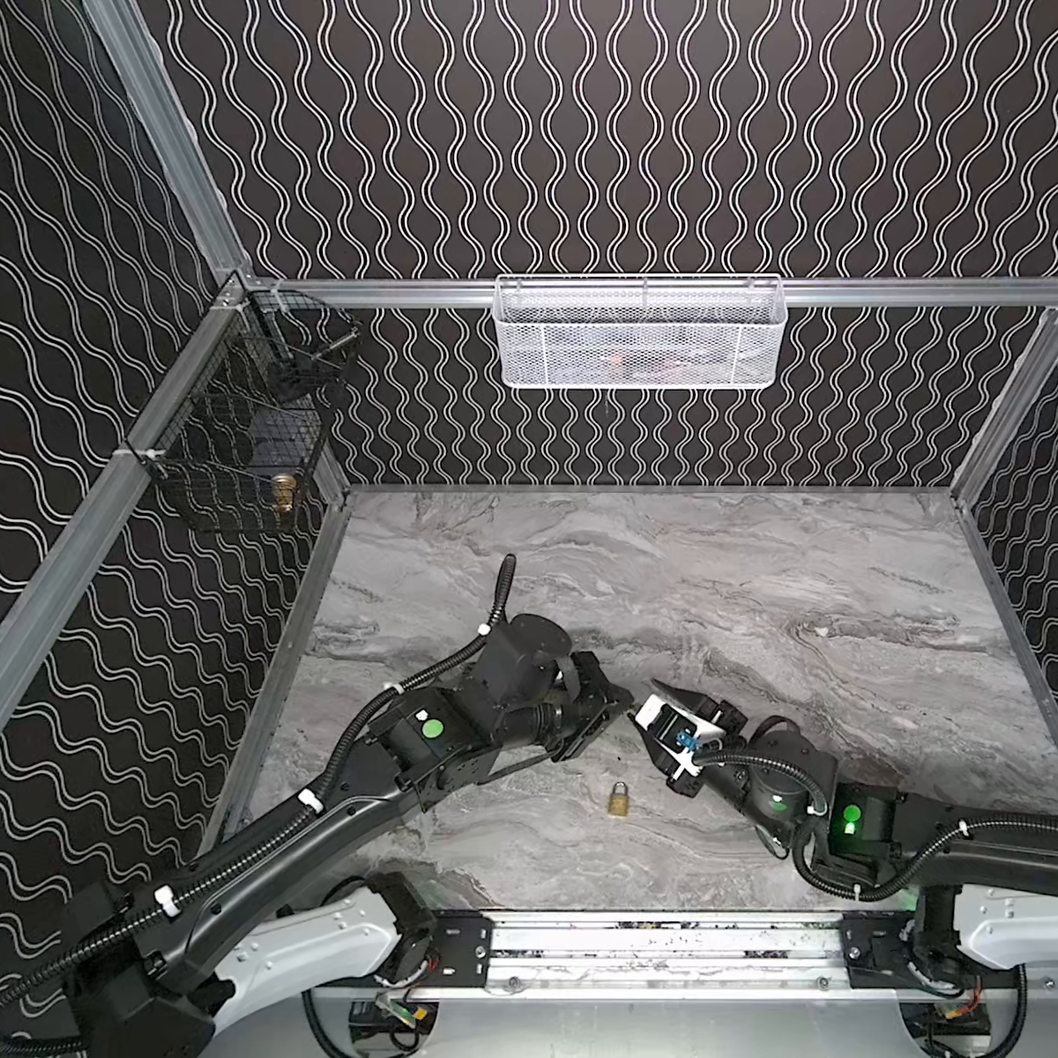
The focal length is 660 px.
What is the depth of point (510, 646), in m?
0.525
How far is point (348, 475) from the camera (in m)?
1.237
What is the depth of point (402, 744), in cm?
49.9
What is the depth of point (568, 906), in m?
0.795
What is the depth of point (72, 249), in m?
0.654
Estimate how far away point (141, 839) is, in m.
0.762
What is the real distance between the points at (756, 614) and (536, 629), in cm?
57.7
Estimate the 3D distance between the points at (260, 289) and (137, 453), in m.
0.350
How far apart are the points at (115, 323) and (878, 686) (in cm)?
106.9
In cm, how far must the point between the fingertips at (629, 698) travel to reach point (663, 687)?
4.7
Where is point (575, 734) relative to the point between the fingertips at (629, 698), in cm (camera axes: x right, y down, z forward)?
-5.5, 1.7, -8.5
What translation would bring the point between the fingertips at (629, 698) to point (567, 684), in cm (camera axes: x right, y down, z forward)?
-6.3, -3.1, -8.3
